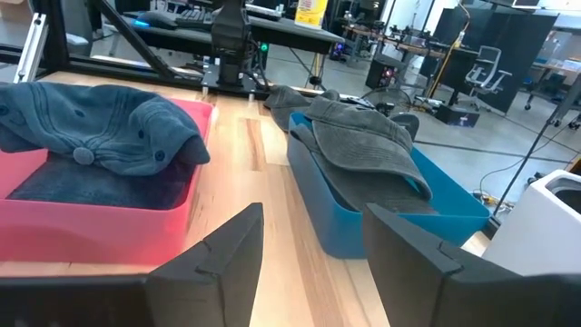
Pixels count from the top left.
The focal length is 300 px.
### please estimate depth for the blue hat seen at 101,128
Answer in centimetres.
29.2

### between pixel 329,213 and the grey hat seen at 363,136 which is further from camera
grey hat seen at 363,136

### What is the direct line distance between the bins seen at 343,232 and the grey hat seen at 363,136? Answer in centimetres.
13.2

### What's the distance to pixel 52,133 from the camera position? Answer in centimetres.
27.3

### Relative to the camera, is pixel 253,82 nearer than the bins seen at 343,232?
No

